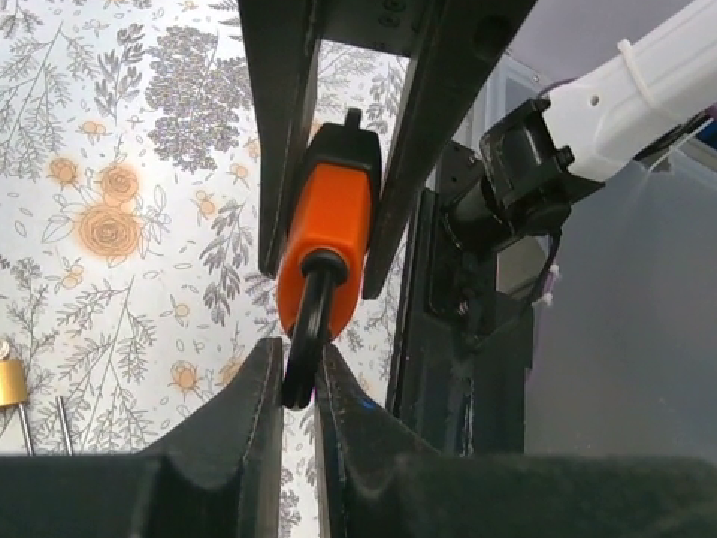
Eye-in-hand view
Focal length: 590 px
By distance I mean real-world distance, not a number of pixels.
Calculate the distance from the point at (498,201) to the point at (635,298). Tell me briefly. -> 0.270 meters or so.
I want the one farther from the camera, the point at (707,453) or the point at (498,201). Tell me briefly. -> The point at (707,453) is the more distant one.
Need depth of the point at (144,462) from the camera. Tell me briefly. -> 0.036 meters from the camera.
